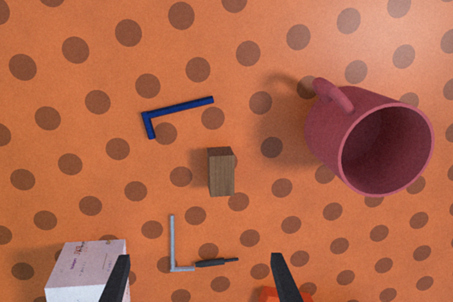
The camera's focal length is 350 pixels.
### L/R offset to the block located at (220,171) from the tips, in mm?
21 mm right, roughly.

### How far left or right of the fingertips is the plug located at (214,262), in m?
Estimate: 0.016 m right.

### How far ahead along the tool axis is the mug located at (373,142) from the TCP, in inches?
Roughly 9.2 in ahead of the tips.

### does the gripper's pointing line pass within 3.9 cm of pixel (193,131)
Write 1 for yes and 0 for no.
1

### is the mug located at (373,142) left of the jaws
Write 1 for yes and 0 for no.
0

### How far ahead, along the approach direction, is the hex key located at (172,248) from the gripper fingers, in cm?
20.5 cm forward.

